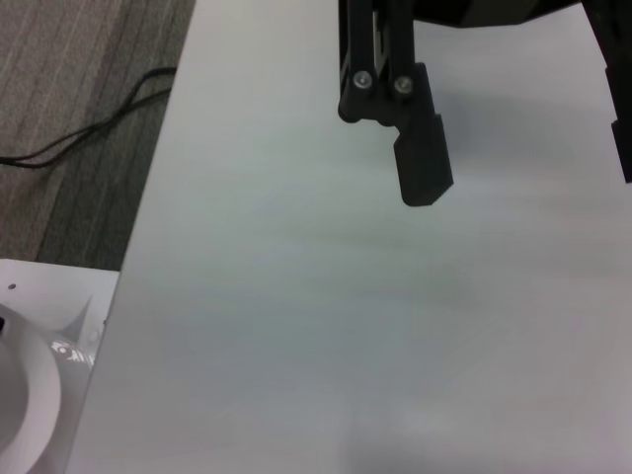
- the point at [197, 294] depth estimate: 24 centimeters
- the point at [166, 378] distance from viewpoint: 22 centimeters
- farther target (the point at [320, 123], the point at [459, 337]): the point at [320, 123]
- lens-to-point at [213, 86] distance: 28 centimeters
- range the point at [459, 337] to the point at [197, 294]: 10 centimeters
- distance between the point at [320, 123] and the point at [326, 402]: 12 centimeters
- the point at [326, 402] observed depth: 22 centimeters
